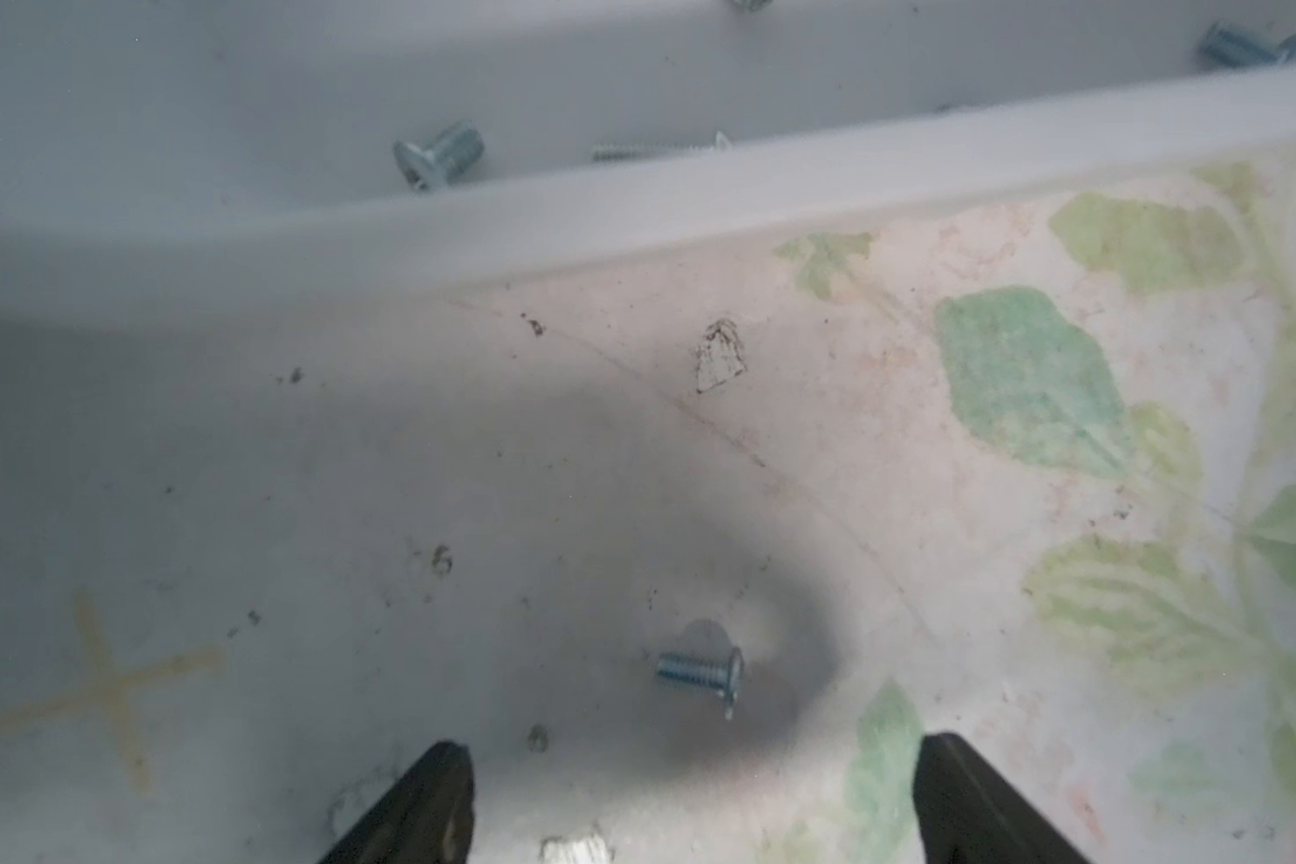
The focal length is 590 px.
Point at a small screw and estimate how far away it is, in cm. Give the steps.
Location: (433, 164)
Edges: (400, 169), (483, 143)
Apparent size = √((483 - 400)² + (169 - 143)²) = 87 px
Actual size ≈ 1.4 cm
Distance from the camera = focal length × actual size / apparent size = 590 × 1.4 / 87 = 9.5 cm
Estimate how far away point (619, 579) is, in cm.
10.9
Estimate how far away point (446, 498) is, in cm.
10.4
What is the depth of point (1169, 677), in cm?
13.0
